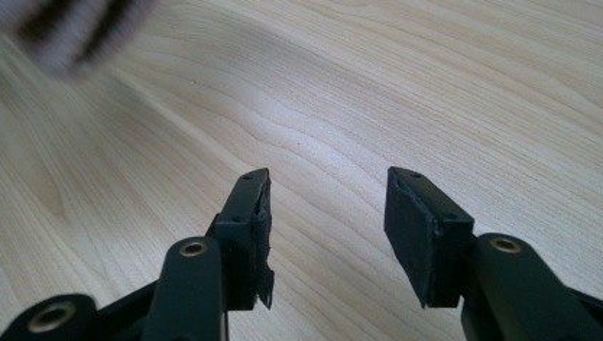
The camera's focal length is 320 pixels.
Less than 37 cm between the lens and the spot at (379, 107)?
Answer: yes
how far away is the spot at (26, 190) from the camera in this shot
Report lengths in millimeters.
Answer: 194 mm, roughly.
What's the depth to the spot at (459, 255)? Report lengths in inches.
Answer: I'd estimate 2.8 in.
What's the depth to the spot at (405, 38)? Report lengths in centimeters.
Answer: About 20.3 cm.
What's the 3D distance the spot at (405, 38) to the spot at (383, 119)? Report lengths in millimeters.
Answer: Best guess: 66 mm.
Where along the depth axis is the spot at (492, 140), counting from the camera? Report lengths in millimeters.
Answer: The camera is 162 mm from the spot at (492, 140).
